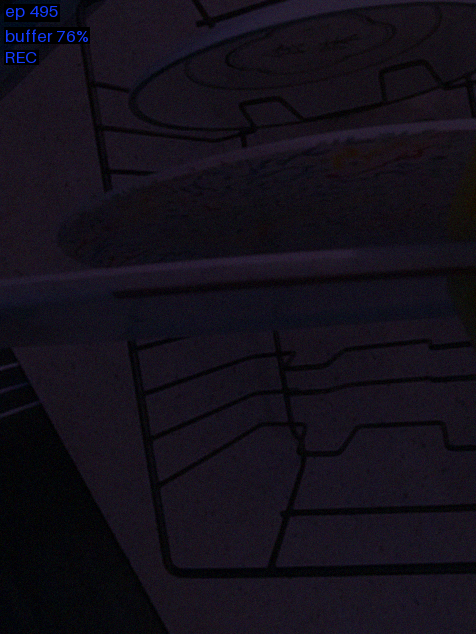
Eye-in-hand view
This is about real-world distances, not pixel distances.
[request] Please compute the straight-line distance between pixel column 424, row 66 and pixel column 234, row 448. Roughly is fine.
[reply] 29 centimeters
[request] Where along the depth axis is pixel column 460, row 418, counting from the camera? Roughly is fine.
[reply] 38 centimeters
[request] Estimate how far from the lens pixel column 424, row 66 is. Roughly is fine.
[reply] 31 centimeters
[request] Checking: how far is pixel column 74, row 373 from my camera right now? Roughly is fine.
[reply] 48 centimeters
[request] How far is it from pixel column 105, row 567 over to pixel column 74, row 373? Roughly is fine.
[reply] 15 centimeters
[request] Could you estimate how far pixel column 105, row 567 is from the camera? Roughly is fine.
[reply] 46 centimeters
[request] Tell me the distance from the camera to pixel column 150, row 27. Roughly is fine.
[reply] 43 centimeters
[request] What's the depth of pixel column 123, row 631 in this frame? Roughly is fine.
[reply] 44 centimeters
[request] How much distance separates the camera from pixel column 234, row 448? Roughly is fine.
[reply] 44 centimeters
